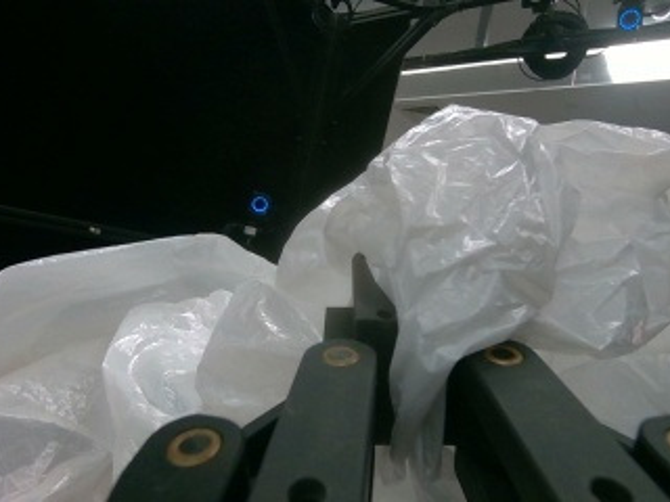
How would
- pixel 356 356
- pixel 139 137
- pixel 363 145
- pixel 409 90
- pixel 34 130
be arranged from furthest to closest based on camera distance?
pixel 409 90
pixel 363 145
pixel 139 137
pixel 34 130
pixel 356 356

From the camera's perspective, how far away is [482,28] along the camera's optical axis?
169.8cm

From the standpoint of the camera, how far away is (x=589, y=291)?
0.277ft

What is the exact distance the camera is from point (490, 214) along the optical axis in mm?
81

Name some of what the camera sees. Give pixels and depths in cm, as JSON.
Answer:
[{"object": "bag", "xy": [495, 241], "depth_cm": 7.7}]

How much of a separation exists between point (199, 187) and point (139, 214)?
204mm

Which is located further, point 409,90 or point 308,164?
point 409,90

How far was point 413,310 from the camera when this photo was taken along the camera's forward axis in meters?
0.077

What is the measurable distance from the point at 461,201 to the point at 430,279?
0.017 meters

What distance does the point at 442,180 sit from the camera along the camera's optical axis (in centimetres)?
8.8

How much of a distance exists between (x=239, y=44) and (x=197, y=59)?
0.512 feet

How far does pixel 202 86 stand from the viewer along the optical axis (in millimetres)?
1335

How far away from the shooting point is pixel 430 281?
0.078m

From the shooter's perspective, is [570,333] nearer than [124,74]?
Yes

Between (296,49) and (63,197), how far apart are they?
0.876 m

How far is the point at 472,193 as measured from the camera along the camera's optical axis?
3.35 inches

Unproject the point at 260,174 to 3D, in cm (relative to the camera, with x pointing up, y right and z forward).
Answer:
(26.2, -25.3, 157.4)

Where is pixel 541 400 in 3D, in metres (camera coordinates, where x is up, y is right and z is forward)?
(-0.021, 0.029, 0.062)
